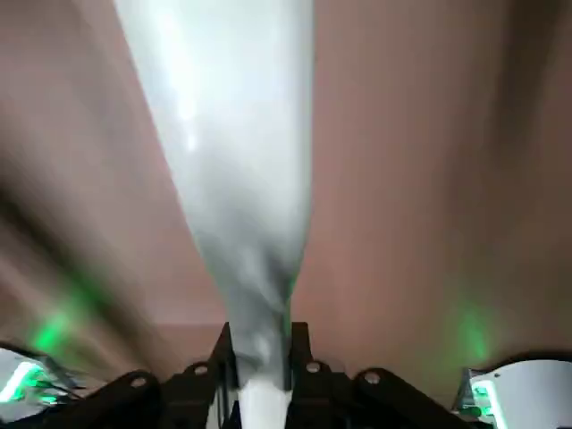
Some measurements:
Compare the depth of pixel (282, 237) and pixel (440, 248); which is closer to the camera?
Pixel (282, 237).
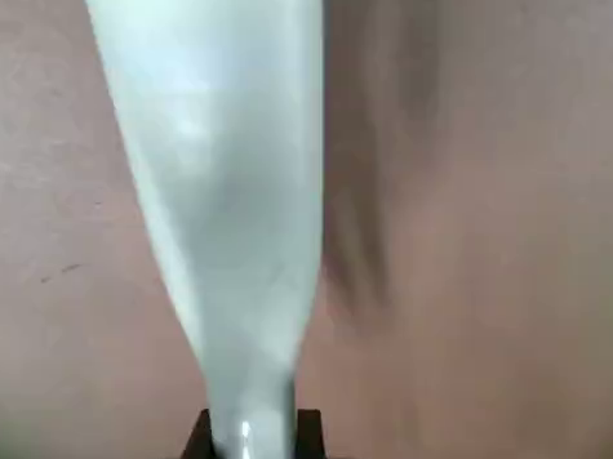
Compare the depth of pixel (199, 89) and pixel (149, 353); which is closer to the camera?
Pixel (199, 89).
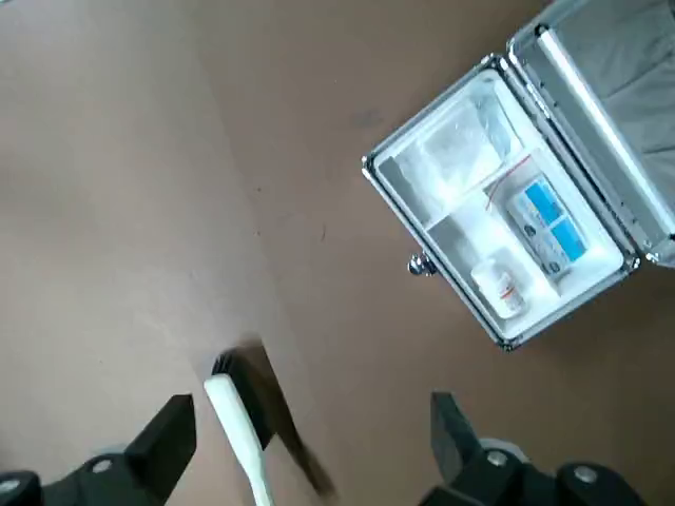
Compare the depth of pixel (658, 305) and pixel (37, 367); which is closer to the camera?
Pixel (658, 305).
